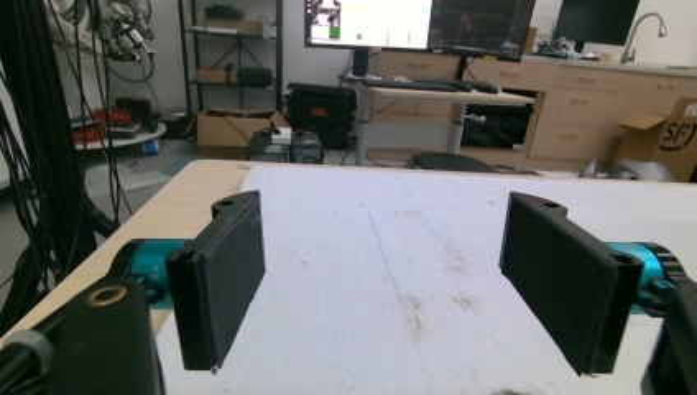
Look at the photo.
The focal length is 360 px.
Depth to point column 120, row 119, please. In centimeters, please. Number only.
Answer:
240.0
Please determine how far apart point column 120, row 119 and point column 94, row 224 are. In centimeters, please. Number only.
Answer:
166.5
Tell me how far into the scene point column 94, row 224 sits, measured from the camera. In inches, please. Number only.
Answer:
41.8
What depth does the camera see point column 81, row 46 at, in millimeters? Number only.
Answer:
2139
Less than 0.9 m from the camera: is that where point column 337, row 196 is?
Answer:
yep
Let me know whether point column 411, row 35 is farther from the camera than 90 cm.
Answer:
yep
